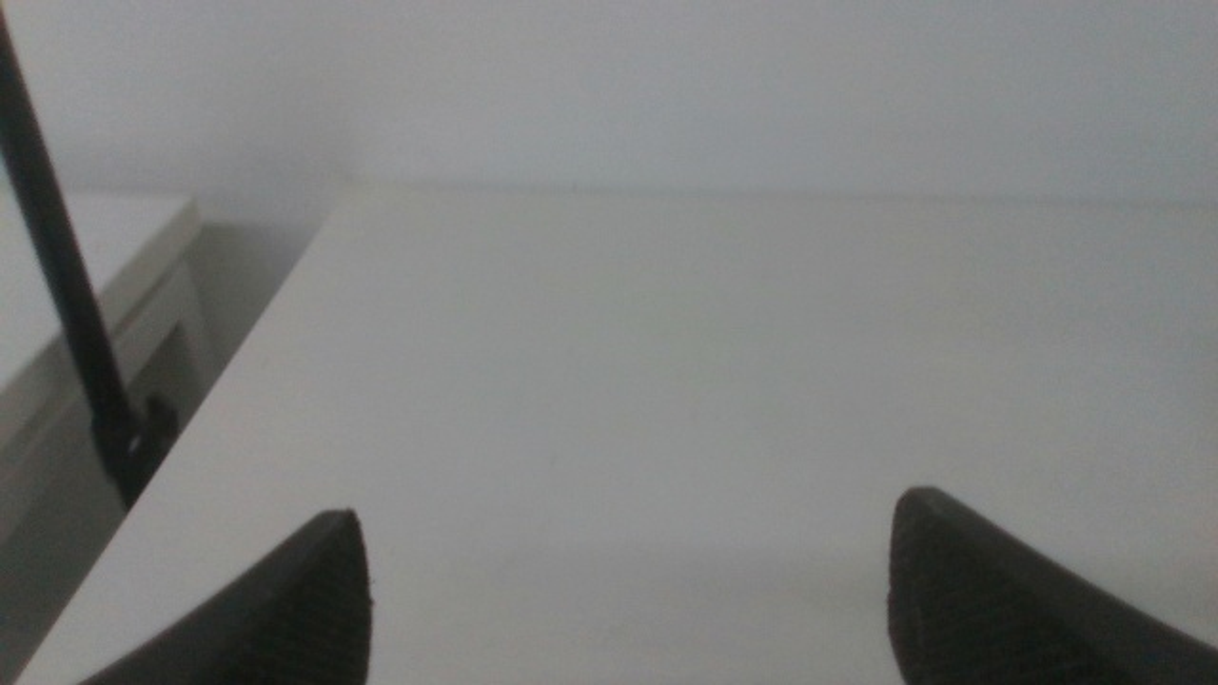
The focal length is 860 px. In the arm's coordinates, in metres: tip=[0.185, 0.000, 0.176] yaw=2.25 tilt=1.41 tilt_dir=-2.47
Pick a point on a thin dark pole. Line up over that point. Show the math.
Thin dark pole: pixel (67, 286)
Going straight down, the gripper lands: below the picture
Gap right in the picture ≈ -0.268 m
Gap up in the picture ≈ 0.300 m
Picture right, in the arm's axes = (cos(yaw), sin(yaw)) = (cos(2.25), sin(2.25)) = (-0.628, 0.778)
Picture up, in the arm's axes = (-sin(yaw), cos(yaw)) = (-0.778, -0.628)
Move = gap right × picture right + gap up × picture up = -0.268 × (-0.628, 0.778) + 0.300 × (-0.778, -0.628) = (-0.065, -0.397) m
Goal = tip + move = (0.185, 0.000) + (-0.065, -0.397) = (0.120, -0.397) m
Length of the move = √((-0.065)² + (-0.397)²) = 0.402 m
Lined up before moving (within 0.02 m)? 0.402 ≥ 0.02, so no
